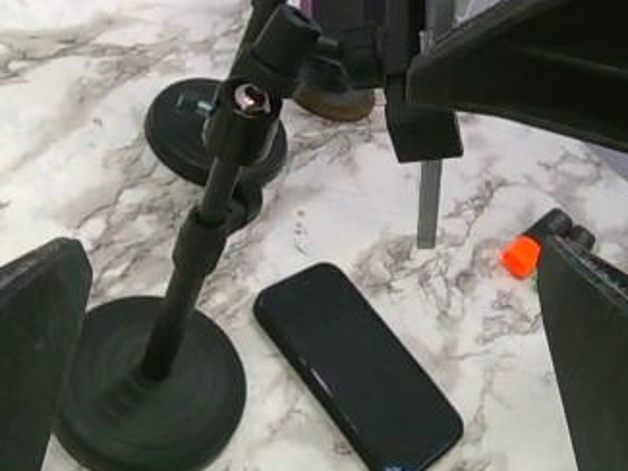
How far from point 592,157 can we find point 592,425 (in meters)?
0.725

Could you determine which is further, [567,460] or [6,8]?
[6,8]

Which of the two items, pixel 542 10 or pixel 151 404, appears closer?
pixel 542 10

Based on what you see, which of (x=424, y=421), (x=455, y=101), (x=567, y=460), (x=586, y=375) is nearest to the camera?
(x=586, y=375)

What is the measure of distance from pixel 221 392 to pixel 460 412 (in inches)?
6.69

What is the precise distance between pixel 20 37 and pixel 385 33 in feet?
1.417

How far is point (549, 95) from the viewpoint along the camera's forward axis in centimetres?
21.1

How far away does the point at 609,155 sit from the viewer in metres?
0.809

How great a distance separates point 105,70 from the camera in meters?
0.602

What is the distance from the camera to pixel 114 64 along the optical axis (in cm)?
61.2

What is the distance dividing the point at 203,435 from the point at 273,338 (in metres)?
0.088

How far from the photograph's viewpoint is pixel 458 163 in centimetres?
69.6

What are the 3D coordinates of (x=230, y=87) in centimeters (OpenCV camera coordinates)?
(-3.1, -5.6, 28.3)

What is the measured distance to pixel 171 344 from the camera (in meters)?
0.408

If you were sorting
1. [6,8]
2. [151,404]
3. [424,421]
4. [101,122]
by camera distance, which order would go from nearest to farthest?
[151,404] → [424,421] → [101,122] → [6,8]

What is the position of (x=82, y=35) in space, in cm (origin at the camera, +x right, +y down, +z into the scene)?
(-19.1, -16.5, 62.0)

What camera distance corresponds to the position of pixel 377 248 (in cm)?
58.9

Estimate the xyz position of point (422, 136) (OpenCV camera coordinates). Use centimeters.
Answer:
(3.9, -3.6, 26.9)

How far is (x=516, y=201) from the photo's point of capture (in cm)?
69.1

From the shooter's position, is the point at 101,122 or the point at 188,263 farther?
the point at 101,122

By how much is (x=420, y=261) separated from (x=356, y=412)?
0.523 ft

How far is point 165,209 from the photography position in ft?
1.762

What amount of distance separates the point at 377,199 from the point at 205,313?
194mm
